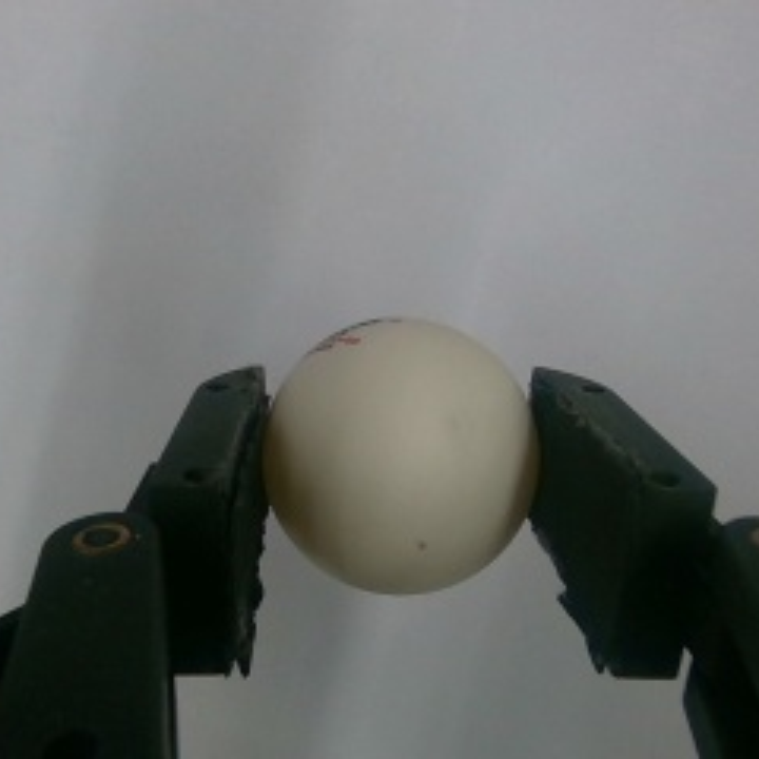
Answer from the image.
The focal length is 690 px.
- Does the white ball at (x=400, y=447) measure less than 8 cm from side to side?
Options: No | Yes
- Yes
- camera to the white ball at (x=400, y=447) distance pls
Options: 3.6 cm | 0.8 cm | 7.9 cm | 1.7 cm
- 7.9 cm
